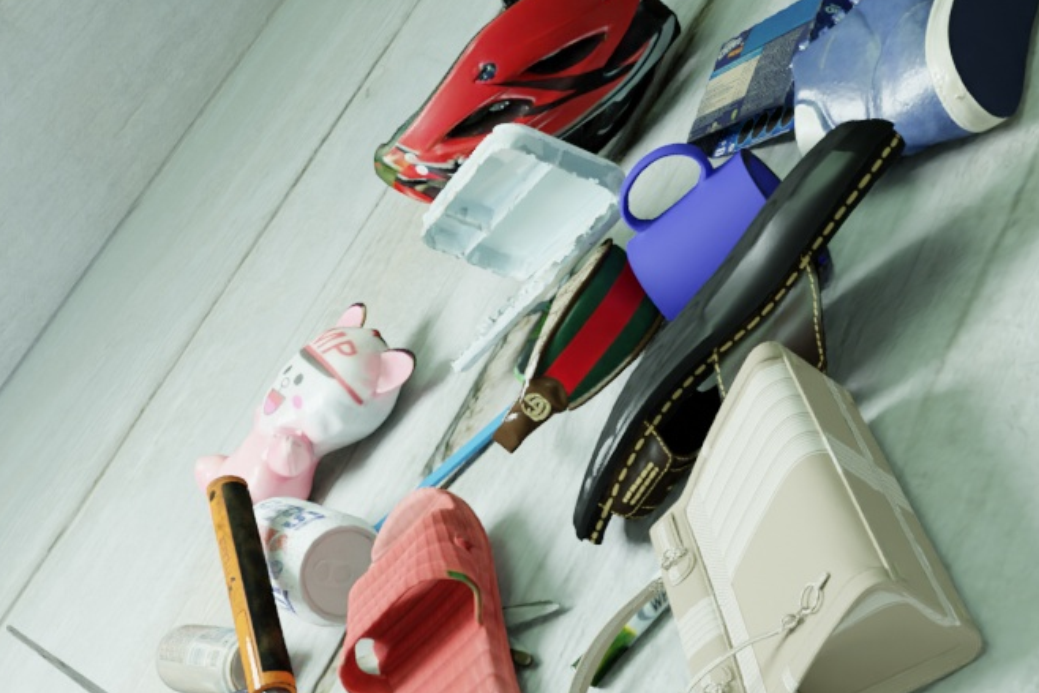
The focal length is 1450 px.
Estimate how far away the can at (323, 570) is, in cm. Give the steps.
Edge pixels: (315, 503), (315, 624)
Real size across the line of sight ~ 8.5 cm
Size in the image = 624 - 503 = 121 px
Distance = focal length * real size / size in the image = 1450 * 8.5 / 121 = 101.9 cm
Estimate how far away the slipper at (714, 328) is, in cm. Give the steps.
Edge pixels: (872, 119), (585, 541)
Real size across the line of sight ~ 26.6 cm
Size in the image = sqrt((872 - 585)**2 + (541 - 119)**2) = 510 px
Distance = focal length * real size / size in the image = 1450 * 26.6 / 510 = 75.6 cm
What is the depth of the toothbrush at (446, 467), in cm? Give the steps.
Edge pixels: (376, 530), (511, 412)
Real size across the line of sight ~ 12.5 cm
Size in the image = sqrt((511 - 376)**2 + (530 - 412)**2) = 179 px
Distance = focal length * real size / size in the image = 1450 * 12.5 / 179 = 101.3 cm
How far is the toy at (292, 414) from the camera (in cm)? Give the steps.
Edge pixels: (196, 484), (366, 315)
Real size across the line of sight ~ 19.6 cm
Size in the image = sqrt((366 - 196)**2 + (484 - 315)**2) = 240 px
Distance = focal length * real size / size in the image = 1450 * 19.6 / 240 = 118.4 cm
